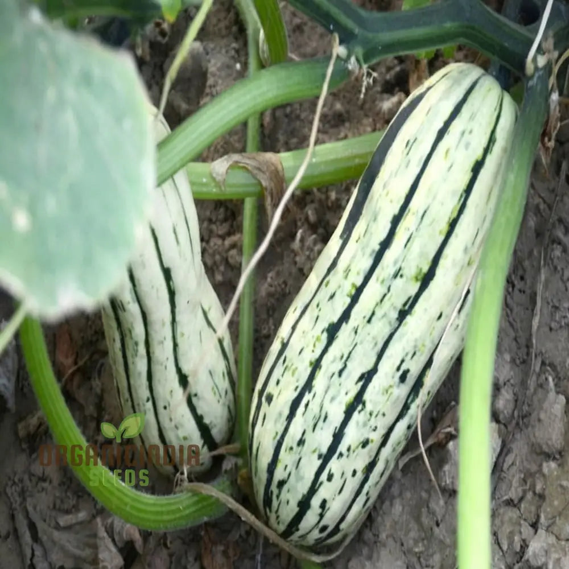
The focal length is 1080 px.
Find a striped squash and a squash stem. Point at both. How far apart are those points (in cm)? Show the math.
Striped squash: pixel (378, 312), depth: about 39.7 cm
Squash stem: pixel (93, 469), depth: about 42.8 cm
Offset across the image: about 12.7 cm
Depth offset = 42.8 - 39.7 = 3.1 cm
Total distance = sqrt(offset across the image^2 + depth offset^2) = sqrt(12.7^2 + 3.1^2) = 13.1 cm
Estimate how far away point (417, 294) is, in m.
0.393
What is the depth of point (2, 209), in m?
0.255
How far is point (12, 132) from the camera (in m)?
0.259
